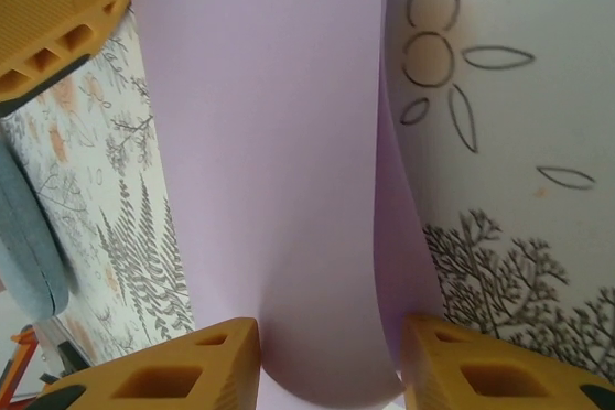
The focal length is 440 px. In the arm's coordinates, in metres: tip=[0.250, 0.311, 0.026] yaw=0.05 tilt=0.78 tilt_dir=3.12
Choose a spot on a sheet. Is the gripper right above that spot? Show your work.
Sheet: at (272, 158)
Where the gripper would land: (356, 319)
Gap right in the picture ≈ -0.028 m
Gap up in the picture ≈ 0.032 m
Picture right, in the arm's axes = (cos(yaw), sin(yaw)) = (cos(0.05), sin(0.05)) = (0.999, 0.050)
Picture up, in the arm's axes = (-sin(yaw), cos(yaw)) = (-0.050, 0.999)
Move = gap right · picture right + gap up · picture up = -0.028 · (0.999, 0.050) + 0.032 · (-0.050, 0.999) = (-0.030, 0.031) m
Goal = tip + move = (0.250, 0.311) + (-0.030, 0.031) = (0.220, 0.342) m
Distance to move = √((-0.030)² + 0.031²) = 0.043 m
Lined up (within 0.02 m)? 0.043 ≥ 0.02, so no
